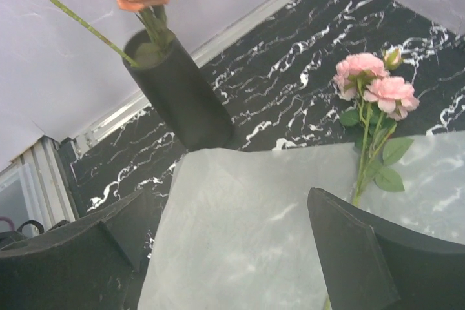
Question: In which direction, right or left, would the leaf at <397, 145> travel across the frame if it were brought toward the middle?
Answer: left

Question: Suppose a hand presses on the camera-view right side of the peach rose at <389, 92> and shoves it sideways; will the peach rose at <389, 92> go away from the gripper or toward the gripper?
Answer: toward the gripper

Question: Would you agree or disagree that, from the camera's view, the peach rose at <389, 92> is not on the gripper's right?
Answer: disagree

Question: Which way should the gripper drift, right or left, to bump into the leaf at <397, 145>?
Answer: right

